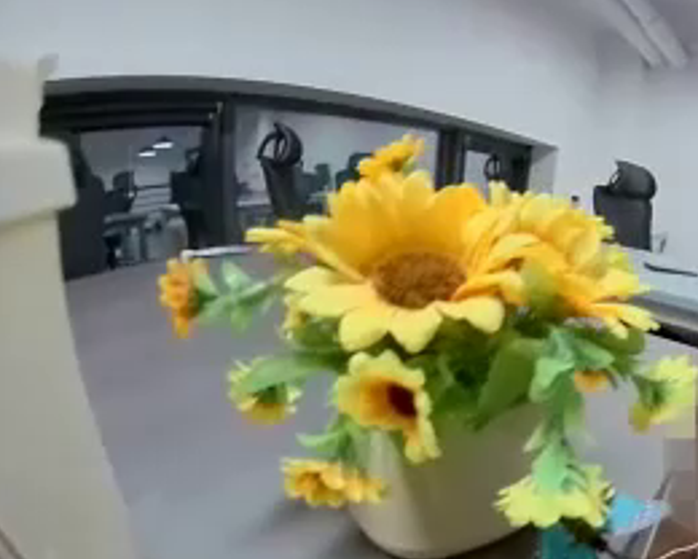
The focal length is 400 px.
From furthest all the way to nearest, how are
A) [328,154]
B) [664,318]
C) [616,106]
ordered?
[616,106], [328,154], [664,318]

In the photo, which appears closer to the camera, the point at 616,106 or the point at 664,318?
the point at 664,318

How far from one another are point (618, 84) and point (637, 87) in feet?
0.635

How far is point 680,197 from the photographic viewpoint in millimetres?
2796

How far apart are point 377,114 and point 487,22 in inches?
37.34

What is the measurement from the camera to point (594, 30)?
319.1 centimetres

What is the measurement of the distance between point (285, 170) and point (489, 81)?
1.714 meters

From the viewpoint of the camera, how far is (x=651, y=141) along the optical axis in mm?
3010

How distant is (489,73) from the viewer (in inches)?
105.02

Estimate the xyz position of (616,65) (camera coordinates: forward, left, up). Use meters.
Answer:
(3.237, -2.210, 2.208)

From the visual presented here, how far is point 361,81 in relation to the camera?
2216mm

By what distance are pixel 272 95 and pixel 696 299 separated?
215.6cm

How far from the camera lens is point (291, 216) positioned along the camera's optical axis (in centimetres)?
171.5

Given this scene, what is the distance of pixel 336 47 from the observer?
6.921 feet

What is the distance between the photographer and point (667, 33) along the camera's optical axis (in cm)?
242.4

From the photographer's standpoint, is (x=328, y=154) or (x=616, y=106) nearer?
(x=328, y=154)

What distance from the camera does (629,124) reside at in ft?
10.413

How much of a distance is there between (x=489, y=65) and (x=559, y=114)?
0.945 meters

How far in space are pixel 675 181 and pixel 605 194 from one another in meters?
2.174

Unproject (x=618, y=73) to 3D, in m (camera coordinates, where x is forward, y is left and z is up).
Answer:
(3.227, -2.239, 2.125)

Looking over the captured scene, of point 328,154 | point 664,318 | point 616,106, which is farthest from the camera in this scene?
point 616,106

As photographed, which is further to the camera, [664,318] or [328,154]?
[328,154]

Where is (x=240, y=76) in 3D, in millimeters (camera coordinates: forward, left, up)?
(1913, 515, 867)
